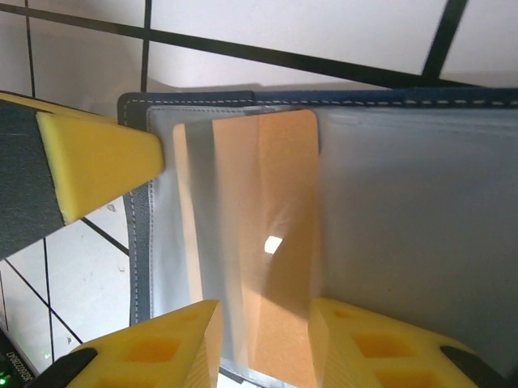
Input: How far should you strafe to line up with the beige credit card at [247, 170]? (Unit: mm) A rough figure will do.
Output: Approximately 6 mm left.
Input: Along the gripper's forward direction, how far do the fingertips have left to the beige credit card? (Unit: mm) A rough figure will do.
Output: Close to 23 mm.
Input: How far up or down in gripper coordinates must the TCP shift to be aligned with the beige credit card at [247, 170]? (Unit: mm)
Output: Move the gripper 36 mm up.
